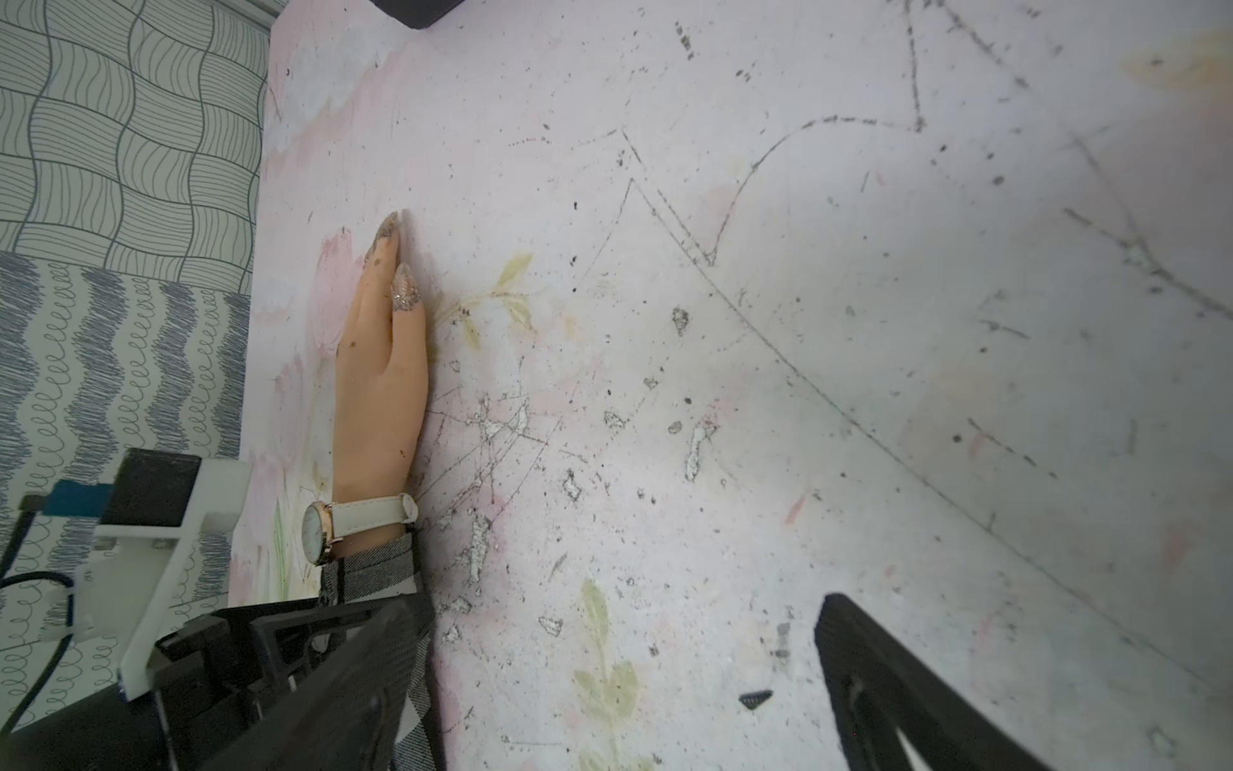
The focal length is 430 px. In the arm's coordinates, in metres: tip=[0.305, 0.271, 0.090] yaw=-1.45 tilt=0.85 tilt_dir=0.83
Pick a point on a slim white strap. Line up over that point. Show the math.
Slim white strap: at (361, 515)
Going straight down, the gripper lands at: (739, 555)
Gap right in the picture ≈ -0.206 m
Gap up in the picture ≈ -0.002 m
Picture right, in the arm's axes = (cos(yaw), sin(yaw)) = (cos(-1.45), sin(-1.45)) = (0.121, -0.993)
Picture up, in the arm's axes = (-sin(yaw), cos(yaw)) = (0.993, 0.121)
Move = gap right * picture right + gap up * picture up = -0.206 * (0.121, -0.993) + (-0.002) * (0.993, 0.121) = (-0.027, 0.204) m
Target = tip + move = (0.305, 0.271) + (-0.027, 0.204) = (0.278, 0.475) m
Length of the move = sqrt((-0.027)^2 + 0.204^2) = 0.206 m
Lined up already (within 0.02 m)? 0.206 >= 0.02, so no
